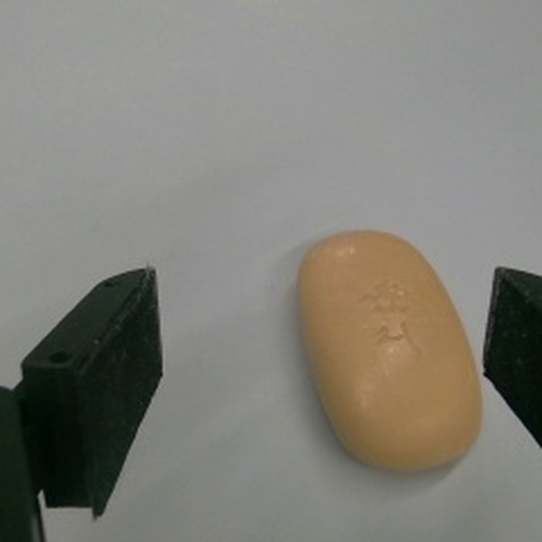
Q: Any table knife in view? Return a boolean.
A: false
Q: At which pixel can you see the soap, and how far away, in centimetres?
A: (387, 346), 16.4 centimeters
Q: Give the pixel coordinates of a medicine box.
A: not found
